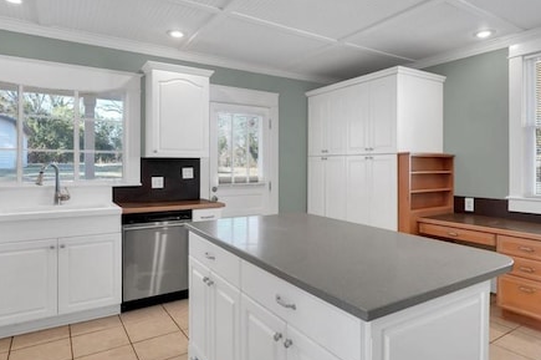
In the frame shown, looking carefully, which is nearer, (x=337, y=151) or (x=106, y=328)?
(x=106, y=328)

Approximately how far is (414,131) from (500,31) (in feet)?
3.86

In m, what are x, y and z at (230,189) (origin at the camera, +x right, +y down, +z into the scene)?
(-0.47, 0.11, 4.38)

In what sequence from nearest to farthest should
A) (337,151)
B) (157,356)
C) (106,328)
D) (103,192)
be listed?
1. (157,356)
2. (106,328)
3. (103,192)
4. (337,151)

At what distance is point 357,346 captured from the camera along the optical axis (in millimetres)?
1077

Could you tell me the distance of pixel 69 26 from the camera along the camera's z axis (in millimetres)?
3246

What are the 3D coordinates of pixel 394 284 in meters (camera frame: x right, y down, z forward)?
(0.42, 0.35, 1.21)

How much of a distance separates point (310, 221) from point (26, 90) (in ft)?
9.32

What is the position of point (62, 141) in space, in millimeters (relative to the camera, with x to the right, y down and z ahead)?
(-1964, -375, 3497)

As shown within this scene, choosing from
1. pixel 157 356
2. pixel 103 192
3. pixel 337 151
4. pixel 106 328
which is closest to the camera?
pixel 157 356

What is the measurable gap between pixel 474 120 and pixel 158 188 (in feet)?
11.1

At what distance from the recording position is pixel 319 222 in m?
2.41

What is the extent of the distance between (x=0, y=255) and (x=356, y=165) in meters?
3.36

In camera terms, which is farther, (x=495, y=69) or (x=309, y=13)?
(x=495, y=69)

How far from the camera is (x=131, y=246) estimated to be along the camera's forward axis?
3248 mm

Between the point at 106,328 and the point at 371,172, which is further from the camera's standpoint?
the point at 371,172

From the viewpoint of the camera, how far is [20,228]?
2.84m

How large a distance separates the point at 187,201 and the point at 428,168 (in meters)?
2.66

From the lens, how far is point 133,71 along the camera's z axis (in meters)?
3.70

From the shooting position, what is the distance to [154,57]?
3.81 metres

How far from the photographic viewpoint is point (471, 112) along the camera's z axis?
363 centimetres

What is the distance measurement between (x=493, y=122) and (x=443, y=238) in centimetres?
126

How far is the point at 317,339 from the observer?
1.24 m
